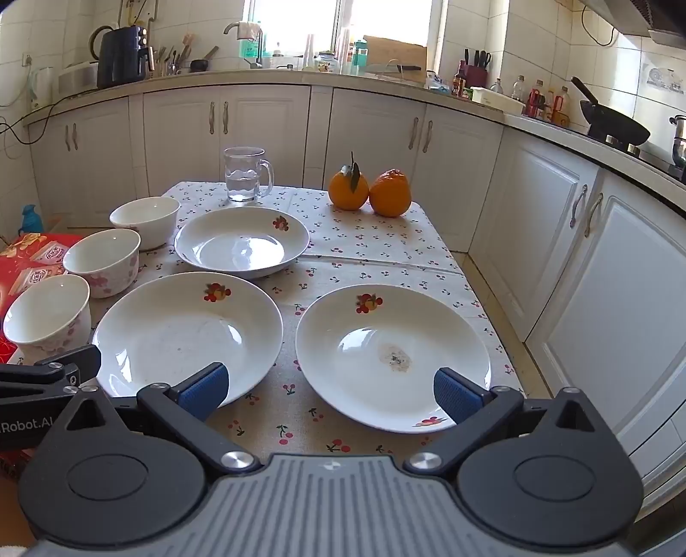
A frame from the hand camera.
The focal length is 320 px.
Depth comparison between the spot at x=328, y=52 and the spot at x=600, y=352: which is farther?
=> The spot at x=328, y=52 is the more distant one.
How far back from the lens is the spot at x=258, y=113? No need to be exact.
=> It's roughly 1111mm from the lens.
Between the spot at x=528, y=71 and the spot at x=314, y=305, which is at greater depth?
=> The spot at x=528, y=71 is more distant.
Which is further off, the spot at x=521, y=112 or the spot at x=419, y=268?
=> It would be the spot at x=521, y=112.
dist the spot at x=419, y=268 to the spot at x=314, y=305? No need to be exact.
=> Estimated: 213mm.
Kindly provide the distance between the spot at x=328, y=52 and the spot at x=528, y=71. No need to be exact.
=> About 1036mm apart.
